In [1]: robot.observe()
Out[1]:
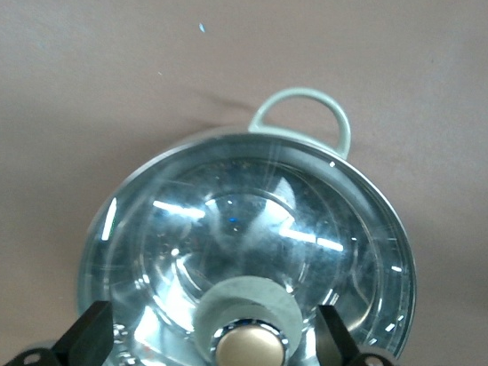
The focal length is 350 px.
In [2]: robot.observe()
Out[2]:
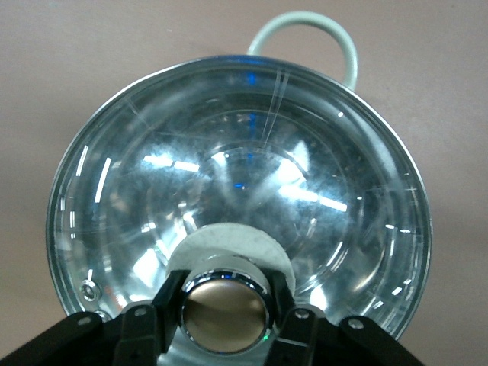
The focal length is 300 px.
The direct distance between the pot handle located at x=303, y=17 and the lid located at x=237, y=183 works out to 18.2 centimeters.
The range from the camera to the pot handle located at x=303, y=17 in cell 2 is 28.8 centimeters.
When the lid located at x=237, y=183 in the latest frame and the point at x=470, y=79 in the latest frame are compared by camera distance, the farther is the point at x=470, y=79 in the latest frame.
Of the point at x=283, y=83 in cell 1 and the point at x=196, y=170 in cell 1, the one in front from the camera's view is the point at x=196, y=170 in cell 1.
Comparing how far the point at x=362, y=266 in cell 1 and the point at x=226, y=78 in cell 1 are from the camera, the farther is the point at x=226, y=78 in cell 1.
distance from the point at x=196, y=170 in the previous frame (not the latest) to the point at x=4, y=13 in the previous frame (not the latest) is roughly 26.4 centimeters
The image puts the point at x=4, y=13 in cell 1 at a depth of 32.8 centimeters.
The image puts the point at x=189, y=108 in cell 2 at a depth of 20.1 centimeters.
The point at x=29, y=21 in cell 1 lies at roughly 33.1 centimeters from the camera.
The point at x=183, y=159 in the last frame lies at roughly 22.6 centimeters from the camera.
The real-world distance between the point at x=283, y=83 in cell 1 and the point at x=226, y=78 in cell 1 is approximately 5.8 centimeters.
